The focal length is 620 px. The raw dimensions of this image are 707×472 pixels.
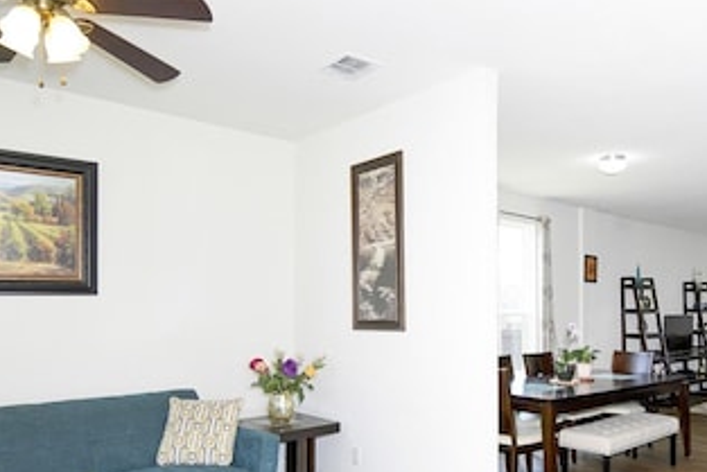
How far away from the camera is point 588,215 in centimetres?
732

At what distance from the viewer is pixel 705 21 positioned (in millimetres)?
2668

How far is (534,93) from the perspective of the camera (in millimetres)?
3630

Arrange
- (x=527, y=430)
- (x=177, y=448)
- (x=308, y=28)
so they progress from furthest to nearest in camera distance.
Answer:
(x=527, y=430)
(x=177, y=448)
(x=308, y=28)

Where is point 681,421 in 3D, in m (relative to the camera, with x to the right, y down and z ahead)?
(3.00, 1.69, 5.14)

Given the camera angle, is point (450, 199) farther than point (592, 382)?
No

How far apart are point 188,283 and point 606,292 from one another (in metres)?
5.40

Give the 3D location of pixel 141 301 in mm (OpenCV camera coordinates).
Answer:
(-1269, 426, 3955)

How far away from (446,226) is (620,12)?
4.34ft

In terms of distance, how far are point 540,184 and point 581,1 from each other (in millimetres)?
3627

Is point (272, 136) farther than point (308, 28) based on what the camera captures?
Yes

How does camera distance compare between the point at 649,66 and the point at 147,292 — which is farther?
the point at 147,292

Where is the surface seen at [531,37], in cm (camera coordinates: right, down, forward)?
(84, -90, 291)

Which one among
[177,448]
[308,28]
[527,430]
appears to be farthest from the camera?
[527,430]

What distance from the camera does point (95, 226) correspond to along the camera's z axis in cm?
384

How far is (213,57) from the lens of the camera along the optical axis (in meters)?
3.29

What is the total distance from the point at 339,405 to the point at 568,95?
2.41 metres

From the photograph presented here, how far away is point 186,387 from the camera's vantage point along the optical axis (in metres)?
4.06

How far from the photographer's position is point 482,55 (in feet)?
10.2

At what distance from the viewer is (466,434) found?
3.12 meters

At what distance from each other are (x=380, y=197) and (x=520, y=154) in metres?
1.70

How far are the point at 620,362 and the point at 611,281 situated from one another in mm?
2244

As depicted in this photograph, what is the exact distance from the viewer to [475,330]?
3142 millimetres
